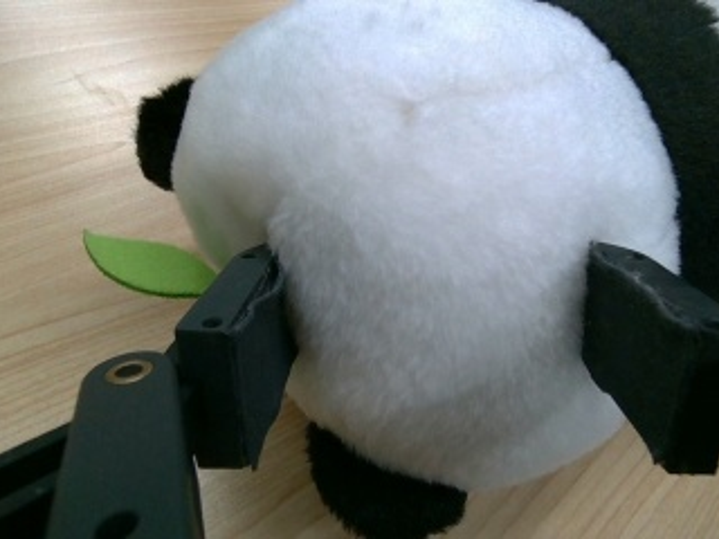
Operator: Work out how far the spot at pixel [255, 425] is from the spot at pixel [286, 362]. Measure in inches. Just the number.
Robot: 0.7
Operator: Give the depth of the spot at pixel [574, 436] relative to the camera. Measure in inches. Just the number.
Robot: 3.7
Operator: Which is closest to the camera between the spot at pixel [286, 362] and the spot at pixel [12, 387]?
Robot: spot at pixel [286, 362]
